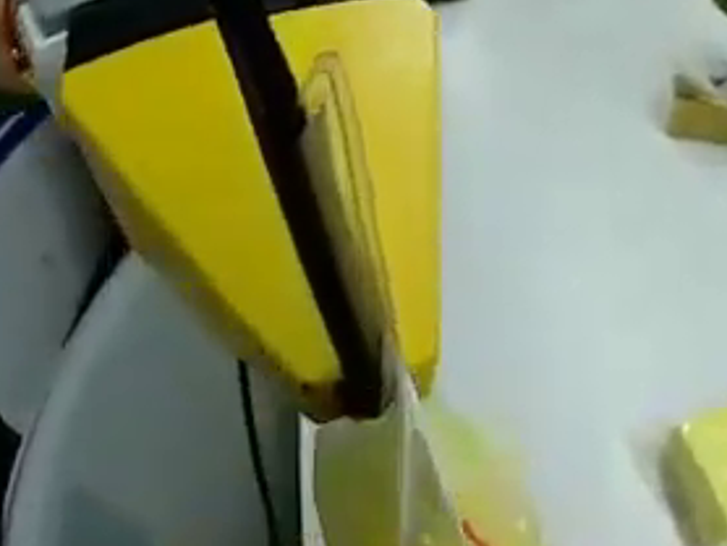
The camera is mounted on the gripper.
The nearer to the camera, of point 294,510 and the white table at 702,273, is point 294,510.
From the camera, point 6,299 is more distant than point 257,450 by 1111 mm.
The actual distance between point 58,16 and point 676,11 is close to 1279 mm.
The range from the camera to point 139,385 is 358 mm.
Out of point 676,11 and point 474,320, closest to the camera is point 474,320.
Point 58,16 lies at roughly 78 mm from the camera.
